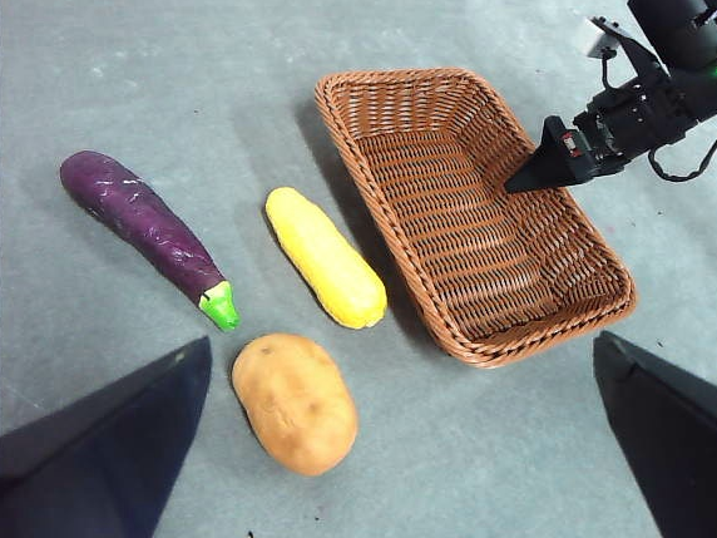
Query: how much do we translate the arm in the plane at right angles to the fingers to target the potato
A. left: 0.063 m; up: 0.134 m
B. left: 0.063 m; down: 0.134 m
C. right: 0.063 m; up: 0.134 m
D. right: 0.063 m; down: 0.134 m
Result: B
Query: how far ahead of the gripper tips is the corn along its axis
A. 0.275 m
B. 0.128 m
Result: A
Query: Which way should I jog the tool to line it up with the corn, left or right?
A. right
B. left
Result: B
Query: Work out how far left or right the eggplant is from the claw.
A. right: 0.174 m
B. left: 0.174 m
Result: B
